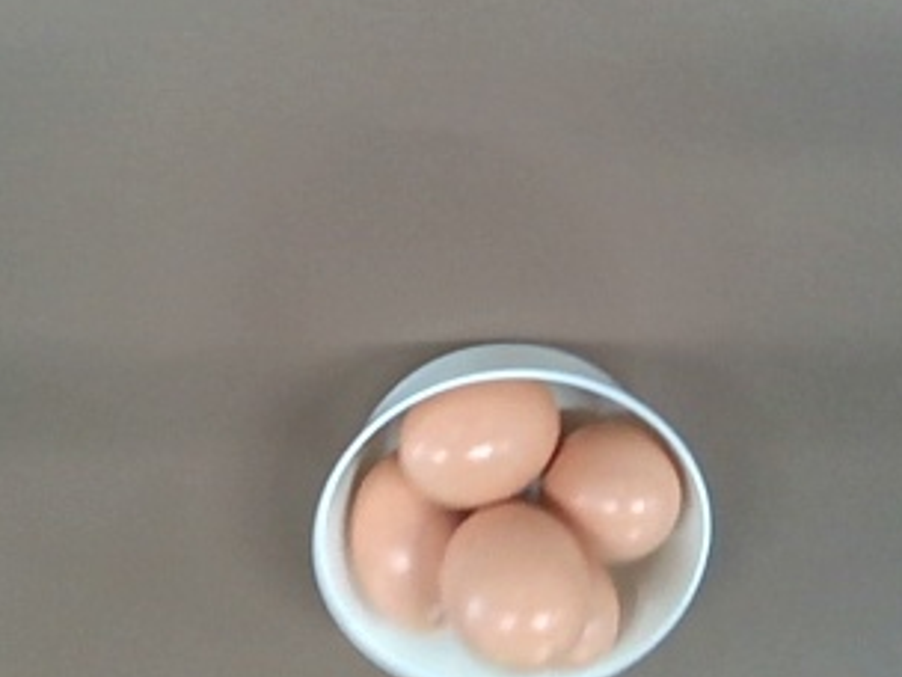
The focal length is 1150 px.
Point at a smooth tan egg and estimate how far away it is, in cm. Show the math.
Pixel: (476, 440)
Edges: (401, 463), (560, 424)
Apparent size = √((560 - 401)² + (463 - 424)²) = 164 px
Actual size ≈ 4.9 cm
Distance from the camera = focal length · actual size / apparent size = 1150 · 4.9 / 164 = 34.4 cm
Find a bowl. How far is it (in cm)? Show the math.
Pixel: (663, 583)
Edges: (398, 674), (625, 392)
Apparent size = √((625 - 398)² + (674 - 392)²) = 362 px
Actual size ≈ 11.4 cm
Distance from the camera = focal length · actual size / apparent size = 1150 · 11.4 / 362 = 36.2 cm
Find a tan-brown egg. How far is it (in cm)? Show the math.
Pixel: (517, 574)
Edges: (480, 655), (551, 514)
Apparent size = √((551 - 480)² + (655 - 514)²) = 158 px
Actual size ≈ 4.4 cm
Distance from the camera = focal length · actual size / apparent size = 1150 · 4.4 / 158 = 32.0 cm
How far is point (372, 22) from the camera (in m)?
0.324
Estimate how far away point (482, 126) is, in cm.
33.7
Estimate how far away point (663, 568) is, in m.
0.360
